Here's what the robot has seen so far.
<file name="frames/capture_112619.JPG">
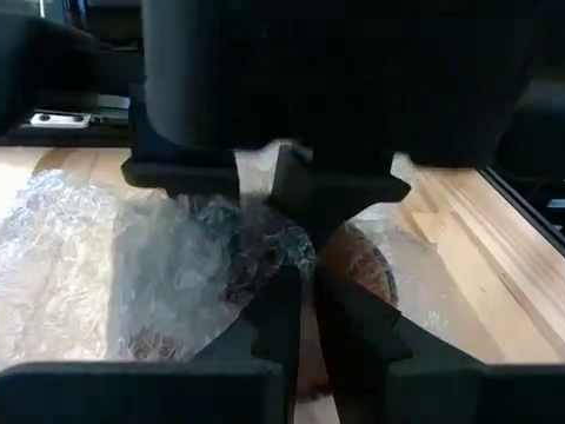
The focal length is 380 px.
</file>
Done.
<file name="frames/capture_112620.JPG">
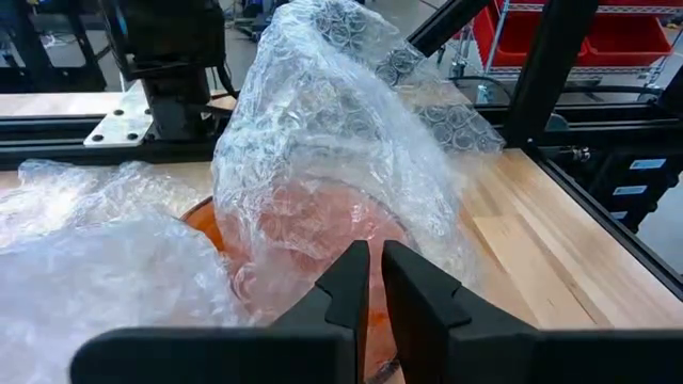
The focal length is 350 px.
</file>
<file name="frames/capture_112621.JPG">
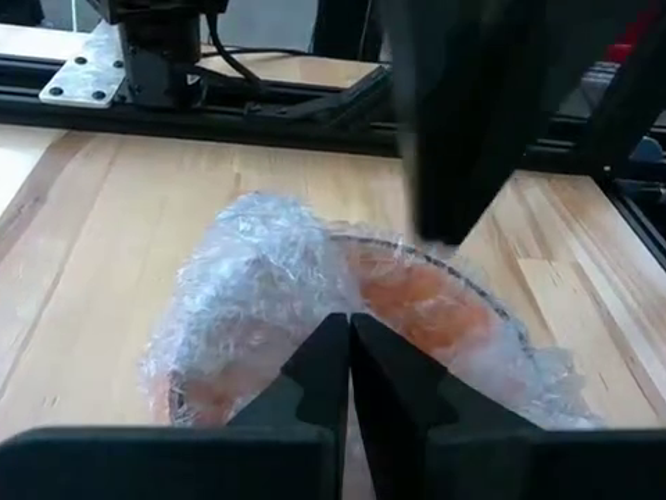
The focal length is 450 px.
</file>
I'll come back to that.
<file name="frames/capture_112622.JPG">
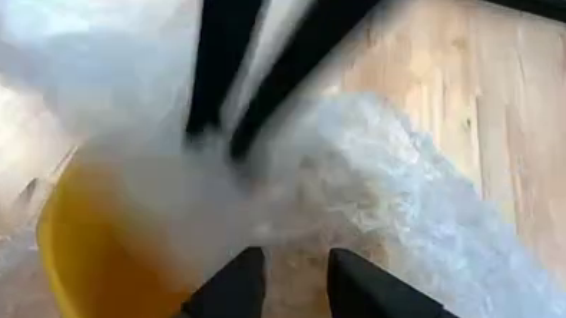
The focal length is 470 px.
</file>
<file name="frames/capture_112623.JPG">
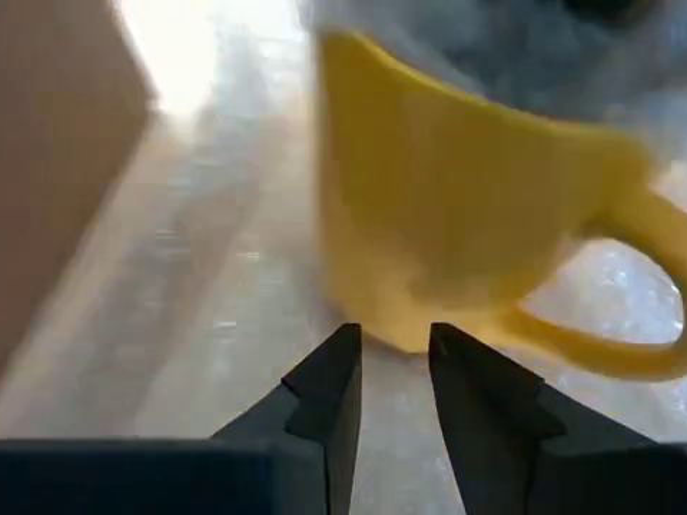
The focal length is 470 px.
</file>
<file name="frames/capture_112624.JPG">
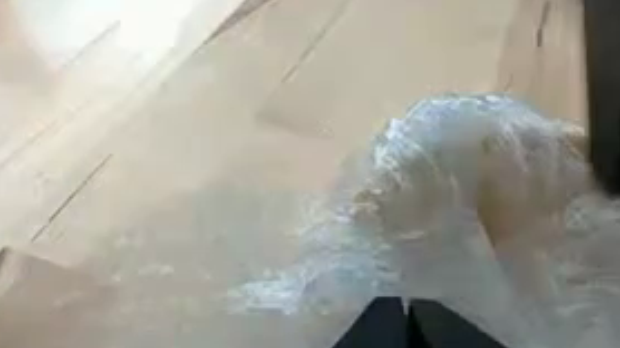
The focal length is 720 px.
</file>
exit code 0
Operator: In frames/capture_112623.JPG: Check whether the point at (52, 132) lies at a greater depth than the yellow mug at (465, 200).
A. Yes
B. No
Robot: A.
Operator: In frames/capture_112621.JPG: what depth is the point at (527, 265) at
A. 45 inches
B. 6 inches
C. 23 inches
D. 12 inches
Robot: D.
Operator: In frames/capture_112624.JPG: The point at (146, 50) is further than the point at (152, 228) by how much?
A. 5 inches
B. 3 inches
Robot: B.
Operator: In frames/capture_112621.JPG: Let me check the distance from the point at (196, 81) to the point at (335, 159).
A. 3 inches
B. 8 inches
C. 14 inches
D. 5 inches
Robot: D.
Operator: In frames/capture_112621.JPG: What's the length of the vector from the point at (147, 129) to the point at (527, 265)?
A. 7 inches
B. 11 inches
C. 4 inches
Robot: B.
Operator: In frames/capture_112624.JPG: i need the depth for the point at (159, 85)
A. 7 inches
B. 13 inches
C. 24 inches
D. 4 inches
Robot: B.
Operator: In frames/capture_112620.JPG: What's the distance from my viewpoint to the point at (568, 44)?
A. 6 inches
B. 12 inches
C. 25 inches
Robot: B.
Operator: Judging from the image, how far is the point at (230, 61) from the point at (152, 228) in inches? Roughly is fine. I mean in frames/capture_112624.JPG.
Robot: 4 inches
